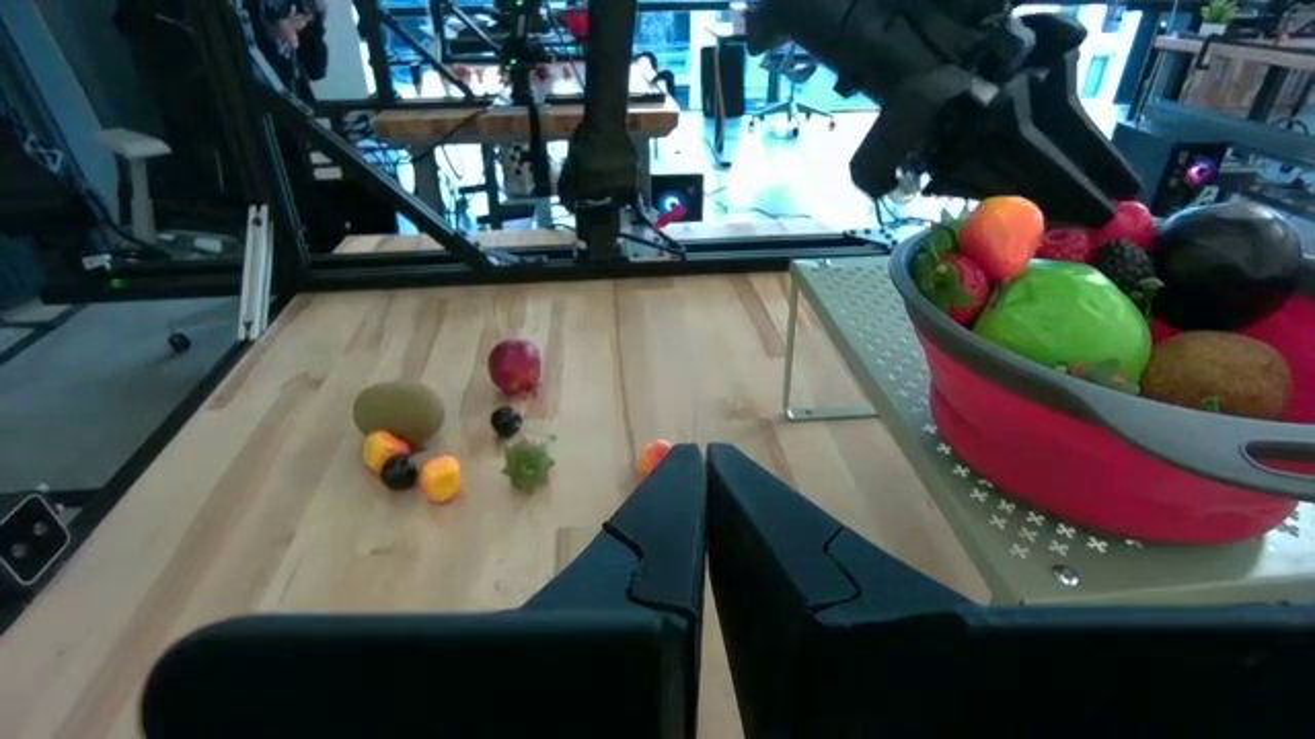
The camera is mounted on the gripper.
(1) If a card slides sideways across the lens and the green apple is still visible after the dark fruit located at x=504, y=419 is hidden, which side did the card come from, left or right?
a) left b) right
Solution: a) left
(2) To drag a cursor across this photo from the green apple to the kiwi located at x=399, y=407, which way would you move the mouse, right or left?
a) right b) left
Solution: b) left
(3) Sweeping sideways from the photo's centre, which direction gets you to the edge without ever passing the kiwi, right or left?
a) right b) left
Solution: a) right
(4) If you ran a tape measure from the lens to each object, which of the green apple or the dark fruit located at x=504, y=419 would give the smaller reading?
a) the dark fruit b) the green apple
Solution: b) the green apple
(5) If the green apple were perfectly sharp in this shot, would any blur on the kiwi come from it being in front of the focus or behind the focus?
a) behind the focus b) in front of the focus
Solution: a) behind the focus
